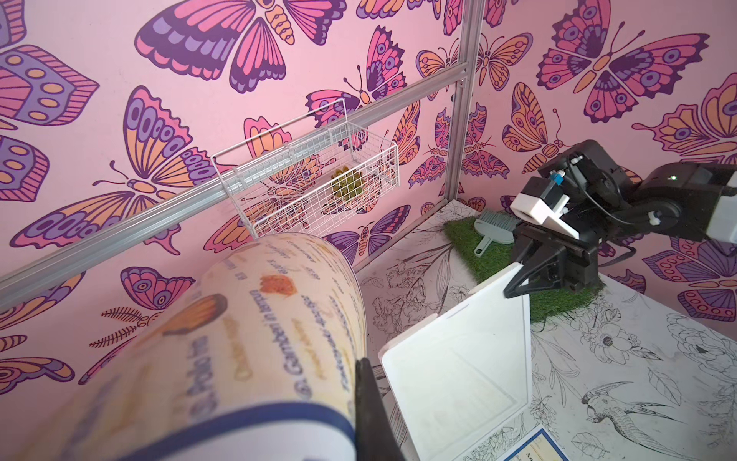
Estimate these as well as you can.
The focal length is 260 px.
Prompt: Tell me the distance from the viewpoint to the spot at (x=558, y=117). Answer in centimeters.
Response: 60.5 cm

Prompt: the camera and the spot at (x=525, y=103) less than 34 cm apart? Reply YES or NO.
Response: NO

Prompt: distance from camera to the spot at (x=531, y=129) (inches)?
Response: 26.0 in

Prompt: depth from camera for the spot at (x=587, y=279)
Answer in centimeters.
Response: 32.8 cm

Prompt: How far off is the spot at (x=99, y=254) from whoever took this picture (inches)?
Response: 15.1 in

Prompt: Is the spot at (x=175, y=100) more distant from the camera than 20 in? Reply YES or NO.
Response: NO

